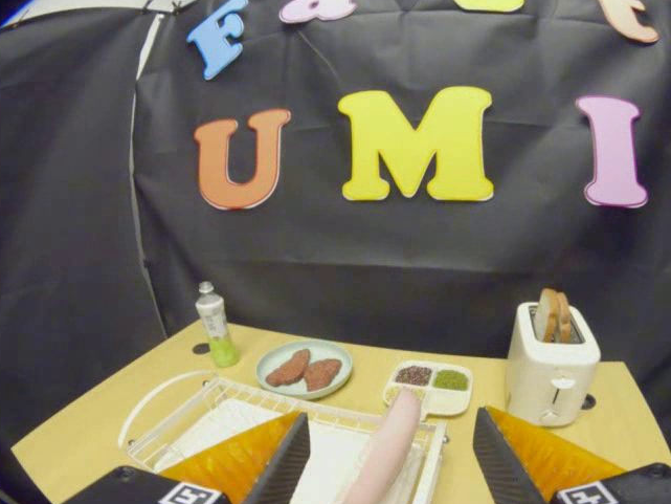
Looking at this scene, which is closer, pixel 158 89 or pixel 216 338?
pixel 216 338

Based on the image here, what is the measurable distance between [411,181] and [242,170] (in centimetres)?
44.2

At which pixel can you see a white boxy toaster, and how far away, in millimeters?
(551, 364), 368 millimeters

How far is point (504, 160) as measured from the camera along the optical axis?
0.624 meters

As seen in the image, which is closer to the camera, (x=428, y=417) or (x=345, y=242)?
(x=428, y=417)

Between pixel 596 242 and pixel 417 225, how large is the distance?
41.3 centimetres

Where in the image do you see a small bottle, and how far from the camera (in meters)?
(216, 324), 0.658 meters

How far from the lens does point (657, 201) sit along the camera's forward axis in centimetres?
48.9

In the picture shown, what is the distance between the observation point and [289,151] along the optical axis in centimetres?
79.1

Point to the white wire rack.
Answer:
(219, 398)

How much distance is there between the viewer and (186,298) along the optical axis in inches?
40.46

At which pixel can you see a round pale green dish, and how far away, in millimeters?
(305, 350), 707 millimeters

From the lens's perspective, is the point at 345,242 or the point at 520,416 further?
the point at 345,242

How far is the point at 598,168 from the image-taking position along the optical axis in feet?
1.762

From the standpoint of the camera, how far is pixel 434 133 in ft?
2.180

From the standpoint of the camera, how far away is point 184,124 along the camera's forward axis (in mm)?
879

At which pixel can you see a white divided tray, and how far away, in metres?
(430, 387), 0.550 metres

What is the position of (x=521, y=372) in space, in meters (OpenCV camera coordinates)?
(0.271, 0.203, 0.413)

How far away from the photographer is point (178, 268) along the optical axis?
3.306 feet

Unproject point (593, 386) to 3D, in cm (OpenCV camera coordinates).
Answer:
(49.8, 29.7, 46.7)

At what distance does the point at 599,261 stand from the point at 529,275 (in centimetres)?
17.7

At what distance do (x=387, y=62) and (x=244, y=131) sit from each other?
1.343ft
